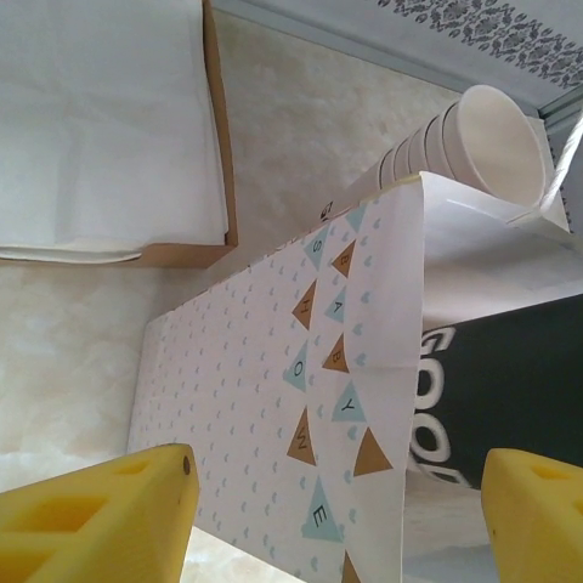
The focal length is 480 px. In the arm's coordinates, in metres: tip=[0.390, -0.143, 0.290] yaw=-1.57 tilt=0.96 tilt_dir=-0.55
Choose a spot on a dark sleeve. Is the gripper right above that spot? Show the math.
Dark sleeve: pixel (527, 389)
Going straight down, the gripper lands at: (83, 457)
Offset right in the picture ≈ 0.077 m
Offset up in the picture ≈ 0.022 m
Picture right, in the arm's axes = (cos(yaw), sin(yaw)) = (cos(-1.57), sin(-1.57)) = (0.001, -1.000)
Picture up, in the arm's axes = (-sin(yaw), cos(yaw)) = (1.000, 0.001)
Move = offset right × picture right + offset up × picture up = 0.077 × (0.001, -1.000) + 0.022 × (1.000, 0.001) = (0.022, -0.077) m
Goal = tip + move = (0.390, -0.143) + (0.022, -0.077) = (0.412, -0.220) m
Distance to move = √(0.022² + (-0.077)²) = 0.080 m
Lined up (within 0.02 m)? 0.080 ≥ 0.02, so no
